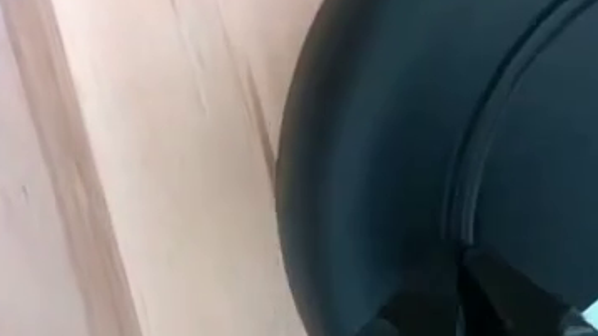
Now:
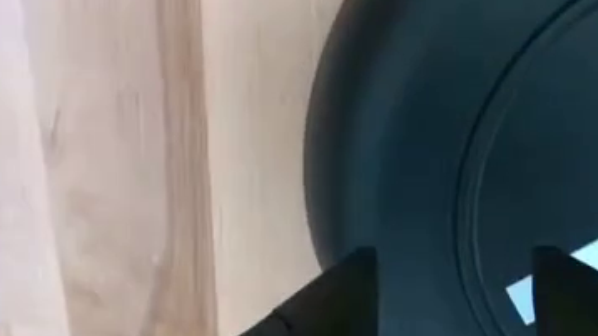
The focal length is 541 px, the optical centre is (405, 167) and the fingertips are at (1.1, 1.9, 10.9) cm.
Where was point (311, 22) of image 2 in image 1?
[195, 74]
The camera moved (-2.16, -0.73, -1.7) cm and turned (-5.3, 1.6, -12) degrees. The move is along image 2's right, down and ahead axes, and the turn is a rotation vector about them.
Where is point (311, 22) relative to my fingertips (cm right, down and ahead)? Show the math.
Match in image 1: (195, 74)
Lens distortion: small
Without the rotation = (195, 74) rotated by (5.3, -1.6, 12) degrees = (202, -25)
Parallax in x = 202 − 311 = -109 px
Pixels from centre = 202 − 405 = -203 px
Depth = (focal length × move right − pixels from centre × move ahead) ÷ parallax = (541 × (-2.16) − (-203) × (-1.7)) ÷ (-109) = (-1168.56 − 345.1) ÷ (-109) = -1513.66 ÷ (-109) = 13.9 cm
Right of the camera = (x − centre x) × depth ÷ focal length = (311 − 405) × 13.9 ÷ 541 = -2.4 cm
Down from the camera = (y − centre y) × depth ÷ focal length = (22 − 167) × 13.9 ÷ 541 = -3.7 cm
Offset = (right, down, depth) − fingertips = (-2.4, -3.7, 13.9) − (1.1, 1.9, 10.9) = (-3.5, -5.6, 3.0) cm
Between the fingers? no
